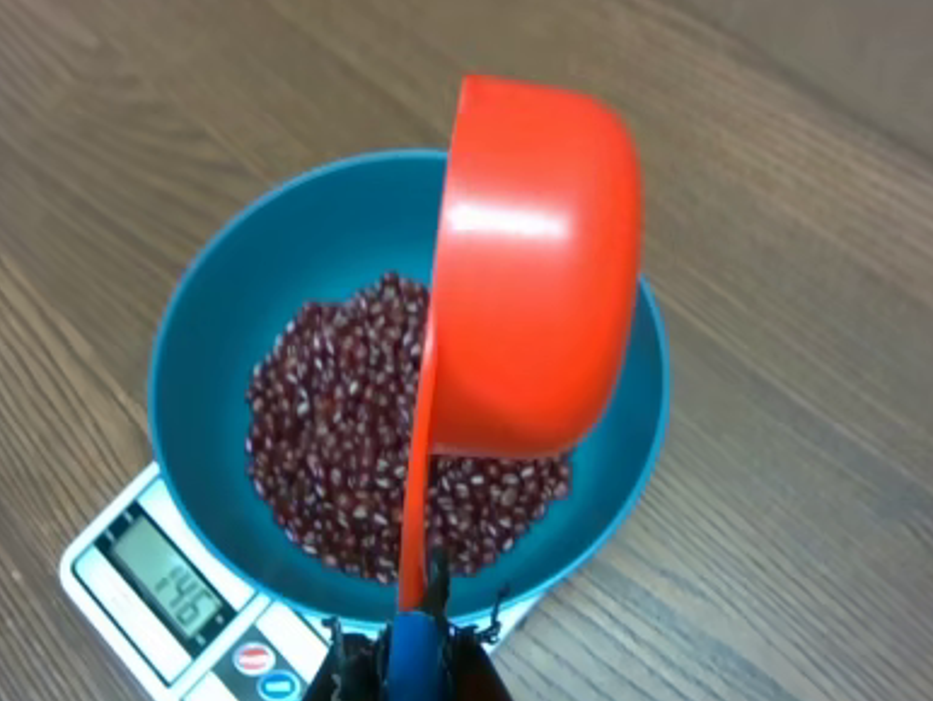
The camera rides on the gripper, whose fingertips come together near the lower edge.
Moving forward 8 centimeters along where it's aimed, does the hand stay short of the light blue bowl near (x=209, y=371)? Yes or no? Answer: yes
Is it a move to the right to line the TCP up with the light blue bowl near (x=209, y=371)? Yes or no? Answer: no
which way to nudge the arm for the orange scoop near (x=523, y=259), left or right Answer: right
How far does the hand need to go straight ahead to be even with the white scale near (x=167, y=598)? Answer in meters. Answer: roughly 0.179 meters
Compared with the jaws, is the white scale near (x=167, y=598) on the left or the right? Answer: left
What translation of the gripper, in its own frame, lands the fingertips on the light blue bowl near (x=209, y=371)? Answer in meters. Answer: left: 0.082 meters, down: 0.041 meters, forward: 0.190 meters
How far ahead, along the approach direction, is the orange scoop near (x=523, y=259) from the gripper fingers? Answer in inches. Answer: roughly 1.5 inches
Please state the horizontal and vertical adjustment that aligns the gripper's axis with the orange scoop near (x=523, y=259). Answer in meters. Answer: right: 0.013 meters, up: 0.042 meters
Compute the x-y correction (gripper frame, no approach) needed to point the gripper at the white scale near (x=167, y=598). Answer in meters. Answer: left: 0.107 meters, down: 0.135 meters
